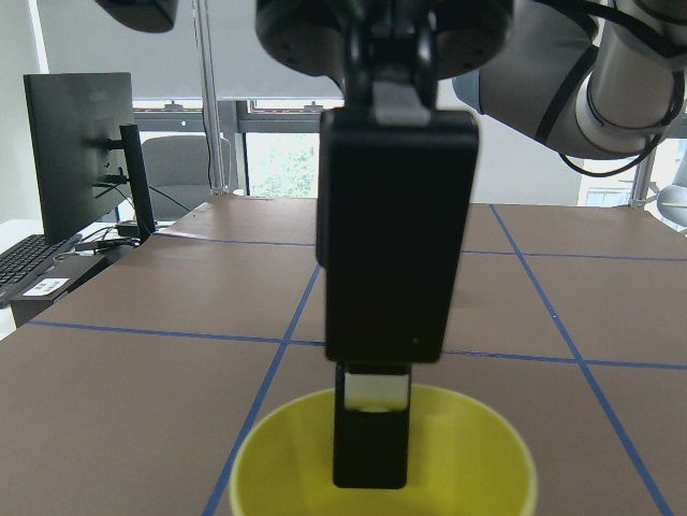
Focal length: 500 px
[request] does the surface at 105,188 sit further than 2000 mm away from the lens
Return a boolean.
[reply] false
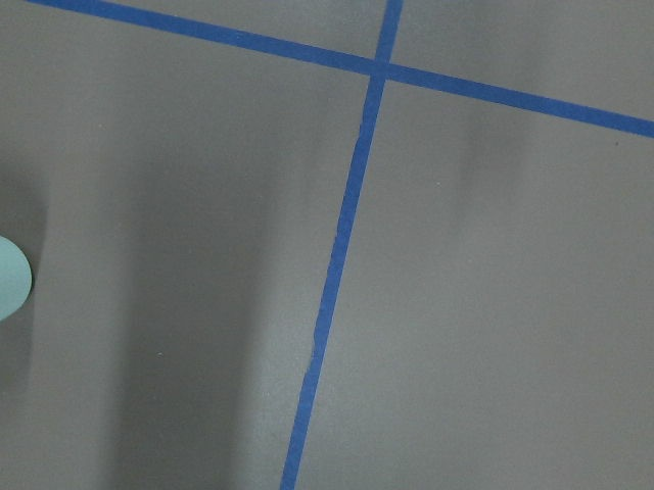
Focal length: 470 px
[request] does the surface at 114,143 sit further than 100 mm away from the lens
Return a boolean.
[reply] true
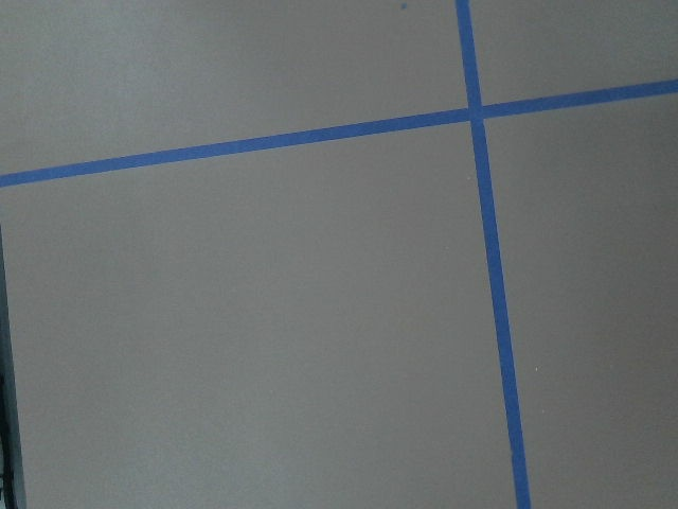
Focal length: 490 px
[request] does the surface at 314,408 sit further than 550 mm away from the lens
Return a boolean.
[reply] false
